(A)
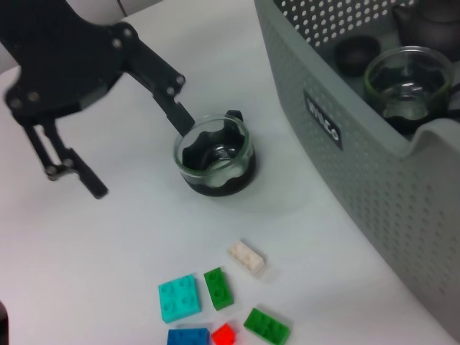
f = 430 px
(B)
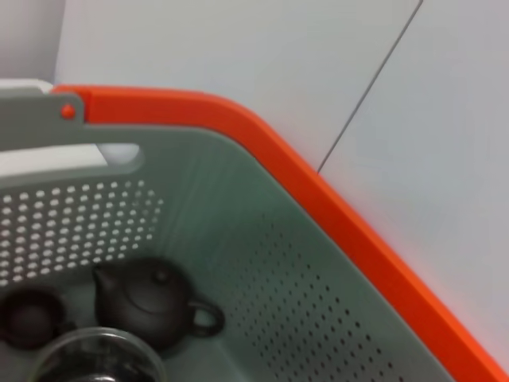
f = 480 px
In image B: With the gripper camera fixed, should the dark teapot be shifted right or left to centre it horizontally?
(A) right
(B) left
A
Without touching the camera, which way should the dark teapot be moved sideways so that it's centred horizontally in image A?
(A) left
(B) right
A
